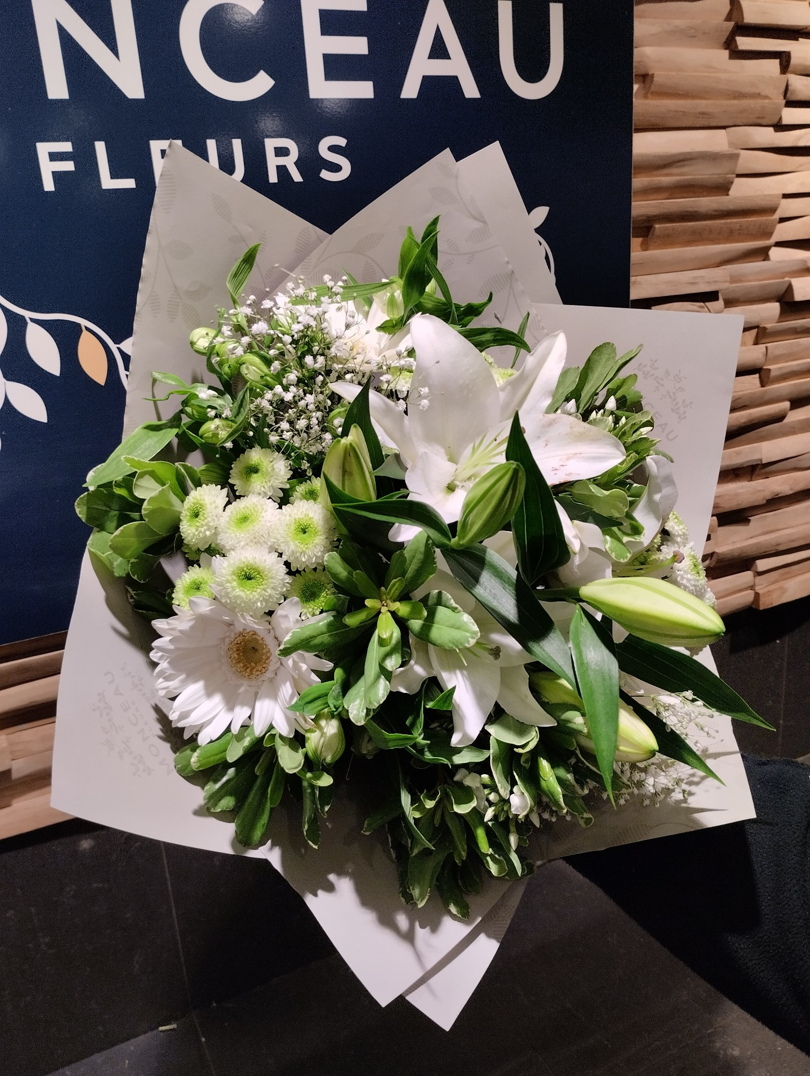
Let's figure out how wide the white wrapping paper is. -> 46.8 centimeters
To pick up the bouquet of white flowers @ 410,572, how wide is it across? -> 41.3 centimeters
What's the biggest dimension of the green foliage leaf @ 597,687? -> 11.1 centimeters
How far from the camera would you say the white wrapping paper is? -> 67.0 centimeters
